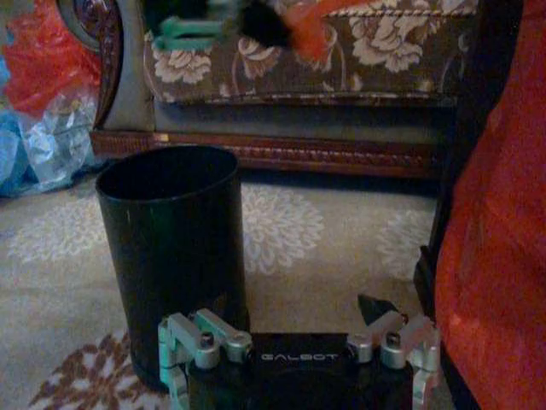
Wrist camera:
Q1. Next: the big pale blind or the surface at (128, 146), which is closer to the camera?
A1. I don't see the big pale blind anywhere in the frame.

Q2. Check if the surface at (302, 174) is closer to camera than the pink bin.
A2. The camera can't see the pink bin from here.

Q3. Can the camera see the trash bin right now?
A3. yes

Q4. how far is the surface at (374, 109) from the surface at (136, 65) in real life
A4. Best guess: 80.0 centimeters.

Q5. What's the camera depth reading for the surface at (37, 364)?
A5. Depth: 49.6 centimeters.

